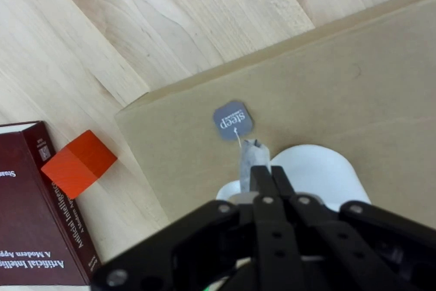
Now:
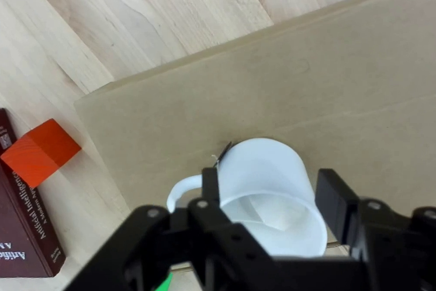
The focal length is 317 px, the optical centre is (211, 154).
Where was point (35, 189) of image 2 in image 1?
[74, 199]
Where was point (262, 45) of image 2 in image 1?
[309, 51]
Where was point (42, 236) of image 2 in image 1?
[80, 245]
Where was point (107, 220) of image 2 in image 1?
[143, 229]
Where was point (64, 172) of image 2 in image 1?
[101, 182]
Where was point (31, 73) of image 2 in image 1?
[69, 86]
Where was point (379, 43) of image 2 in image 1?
out of view
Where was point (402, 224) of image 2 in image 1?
on the gripper
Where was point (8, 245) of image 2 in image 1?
[48, 254]
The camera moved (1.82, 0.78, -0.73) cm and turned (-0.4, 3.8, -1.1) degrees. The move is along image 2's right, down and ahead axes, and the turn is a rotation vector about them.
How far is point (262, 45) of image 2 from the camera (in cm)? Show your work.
Match in image 1: (309, 51)
Lens distortion: small
Corrected for the turn = (309, 51) rotated by (0.4, -3.8, 1.1) degrees = (289, 52)
Disparity in x = 289 − 262 = 27 px
Pixels from centre = 289 − 211 = 78 px
Depth = (focal length × move right − pixels from centre × move ahead) / disparity = (317 × 1.82 − 78 × (-0.73)) / 27 = (576.94 − (-56.94)) / 27 = 633.88 / 27 = 23.5 cm
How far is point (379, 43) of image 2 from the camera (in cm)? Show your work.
Match in image 1: out of view, so can't triangulate
Estimated depth ≈ 22.8 cm
